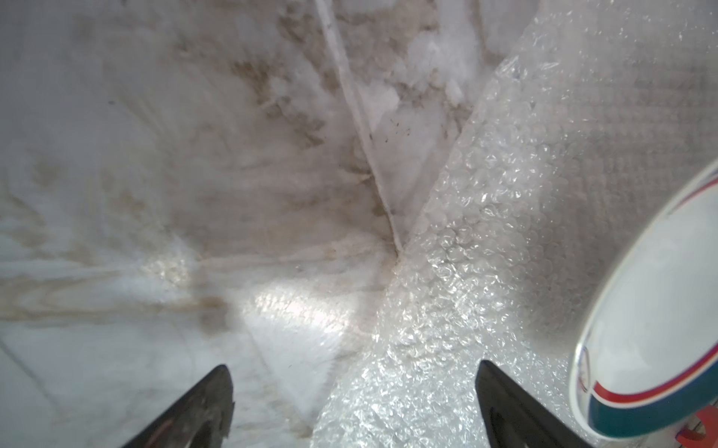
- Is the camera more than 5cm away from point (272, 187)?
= Yes.
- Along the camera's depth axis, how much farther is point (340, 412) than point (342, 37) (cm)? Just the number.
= 4.9
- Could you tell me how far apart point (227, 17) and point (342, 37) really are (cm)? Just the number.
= 3.8
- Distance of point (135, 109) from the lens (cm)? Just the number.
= 8.0
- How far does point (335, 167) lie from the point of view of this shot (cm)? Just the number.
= 10.5
